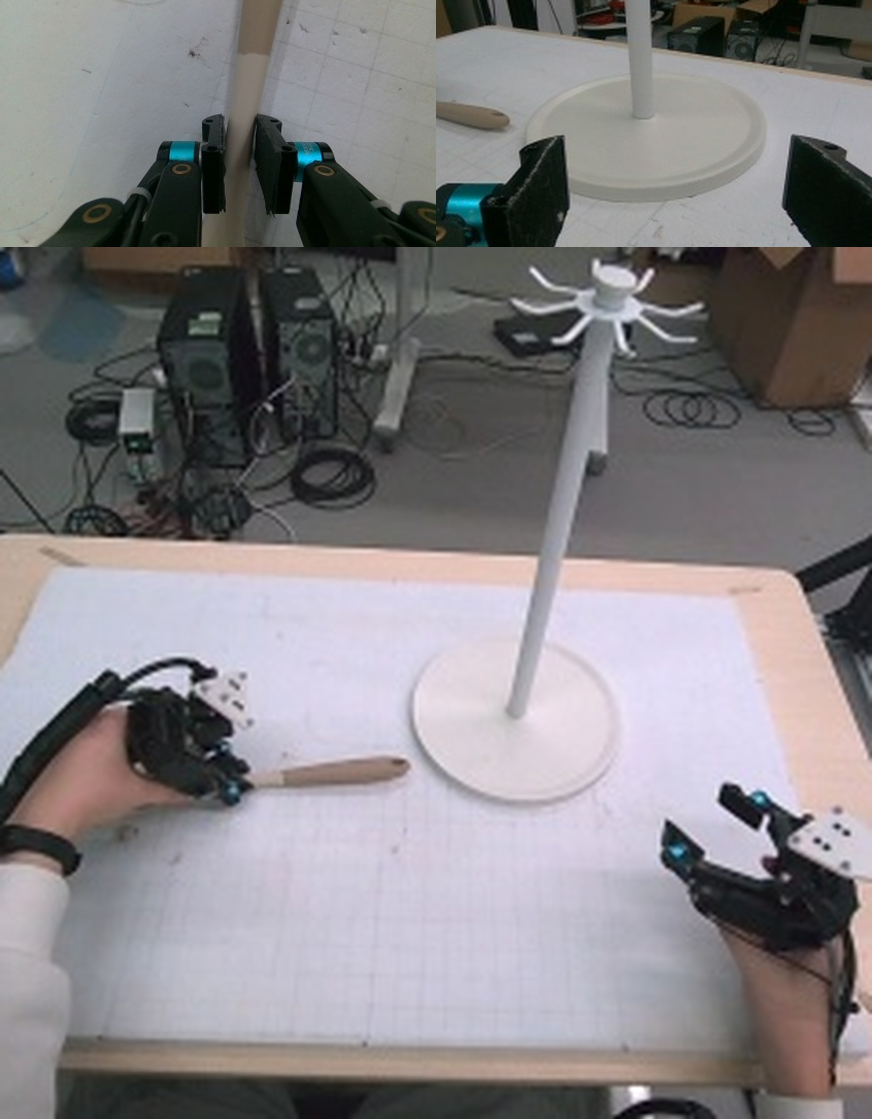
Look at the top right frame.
**What's the difference between how far the spatula at (457, 113) is and how far point (688, 174) is from the camera? Tell me briefly.**
The spatula at (457, 113) sits deeper in the scene than point (688, 174), by 9.2 centimeters.

**What's the difference between how far point (669, 235) is and how far point (837, 187) is from the camera? Tell me briefly.**
Point (669, 235) sits deeper in the scene than point (837, 187), by 12.1 centimeters.

**What's the difference between how far point (695, 185) is and how far point (791, 185) is from the camera? Tell me briefly.**
Point (695, 185) sits deeper in the scene than point (791, 185), by 12.6 centimeters.

**What's the difference between how far point (610, 147) is and how far point (506, 244) is from the camera? Tell me briefly.**
Point (610, 147) sits deeper in the scene than point (506, 244), by 20.2 centimeters.

**Please estimate how far point (837, 187) lies from the spatula at (457, 113). Tell me briefly.**
A string stretched from point (837, 187) to the spatula at (457, 113) would measure 33.8 centimeters.

